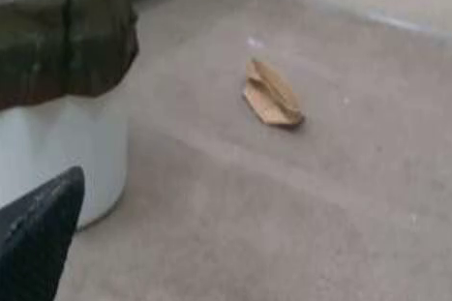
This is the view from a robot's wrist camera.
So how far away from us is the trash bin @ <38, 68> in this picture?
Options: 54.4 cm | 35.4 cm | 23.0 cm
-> 54.4 cm
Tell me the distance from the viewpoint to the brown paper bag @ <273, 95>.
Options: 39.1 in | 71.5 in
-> 39.1 in
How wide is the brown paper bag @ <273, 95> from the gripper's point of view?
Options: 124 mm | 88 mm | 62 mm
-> 88 mm
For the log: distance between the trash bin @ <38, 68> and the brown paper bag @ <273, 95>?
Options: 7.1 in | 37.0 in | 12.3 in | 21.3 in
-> 21.3 in
